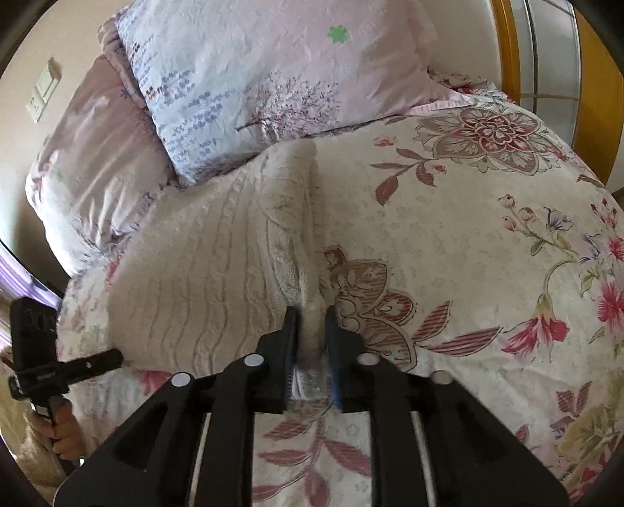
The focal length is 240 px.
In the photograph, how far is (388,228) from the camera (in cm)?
17.6

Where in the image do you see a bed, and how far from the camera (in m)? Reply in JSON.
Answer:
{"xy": [468, 242], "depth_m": 0.144}

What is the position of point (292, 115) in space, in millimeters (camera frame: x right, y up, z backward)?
(-23, 173, -264)

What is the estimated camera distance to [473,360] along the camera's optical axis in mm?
102

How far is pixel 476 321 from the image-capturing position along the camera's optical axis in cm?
11.3

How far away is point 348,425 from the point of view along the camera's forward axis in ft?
0.354

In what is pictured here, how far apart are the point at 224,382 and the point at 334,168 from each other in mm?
228

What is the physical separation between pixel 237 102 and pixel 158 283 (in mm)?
229

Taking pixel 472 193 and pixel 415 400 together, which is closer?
pixel 415 400

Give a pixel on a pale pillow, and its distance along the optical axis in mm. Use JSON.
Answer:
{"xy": [272, 74], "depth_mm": 220}

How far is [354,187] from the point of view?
0.216 meters

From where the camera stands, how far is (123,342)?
156mm

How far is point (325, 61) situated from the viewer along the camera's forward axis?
8.12 inches

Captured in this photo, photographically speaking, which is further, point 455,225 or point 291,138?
point 291,138

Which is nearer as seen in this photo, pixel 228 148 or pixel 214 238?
pixel 214 238

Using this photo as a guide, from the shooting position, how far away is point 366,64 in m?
0.207

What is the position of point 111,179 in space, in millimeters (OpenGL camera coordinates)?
(-342, 127, -290)

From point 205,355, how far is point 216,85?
293mm

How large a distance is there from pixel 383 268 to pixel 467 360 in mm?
83

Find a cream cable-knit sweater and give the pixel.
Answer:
(203, 273)
